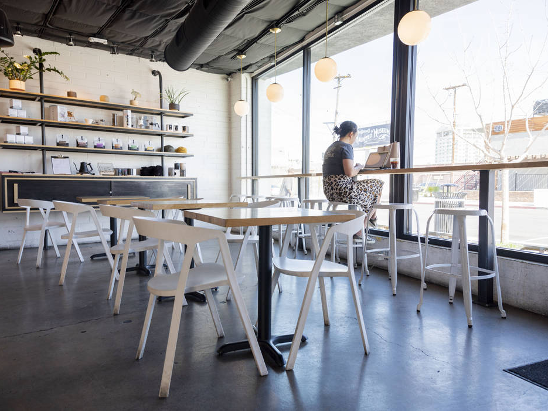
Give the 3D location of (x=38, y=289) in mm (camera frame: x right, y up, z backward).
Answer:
(-2117, -755, -3210)

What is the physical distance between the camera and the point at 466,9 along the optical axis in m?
3.65

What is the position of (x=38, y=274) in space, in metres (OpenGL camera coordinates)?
(-2.48, -0.72, -3.76)

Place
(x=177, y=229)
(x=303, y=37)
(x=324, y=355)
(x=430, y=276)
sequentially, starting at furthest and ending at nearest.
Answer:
(x=303, y=37) > (x=430, y=276) > (x=324, y=355) > (x=177, y=229)

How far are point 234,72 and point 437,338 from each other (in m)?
6.26

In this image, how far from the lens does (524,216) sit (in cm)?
310

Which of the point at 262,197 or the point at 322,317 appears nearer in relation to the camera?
the point at 322,317

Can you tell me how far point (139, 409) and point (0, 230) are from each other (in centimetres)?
512

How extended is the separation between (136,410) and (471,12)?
4.26 m

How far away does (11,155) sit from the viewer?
528cm

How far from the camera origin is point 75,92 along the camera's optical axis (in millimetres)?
5462

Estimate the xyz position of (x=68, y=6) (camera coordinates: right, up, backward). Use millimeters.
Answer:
(-2555, 2473, -4436)

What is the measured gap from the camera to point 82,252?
5.03 m

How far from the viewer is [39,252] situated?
411 centimetres

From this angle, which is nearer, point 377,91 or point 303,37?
point 377,91

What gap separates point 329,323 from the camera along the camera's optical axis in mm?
2498

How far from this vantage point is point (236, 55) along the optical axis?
6164mm

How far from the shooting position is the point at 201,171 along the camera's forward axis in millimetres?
7087

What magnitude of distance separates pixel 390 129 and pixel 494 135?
1054 millimetres

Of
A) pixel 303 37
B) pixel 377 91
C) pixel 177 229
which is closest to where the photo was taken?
pixel 177 229

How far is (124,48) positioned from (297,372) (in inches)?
234

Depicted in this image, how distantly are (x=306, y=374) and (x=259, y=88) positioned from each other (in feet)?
20.5

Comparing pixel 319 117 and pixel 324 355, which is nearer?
pixel 324 355
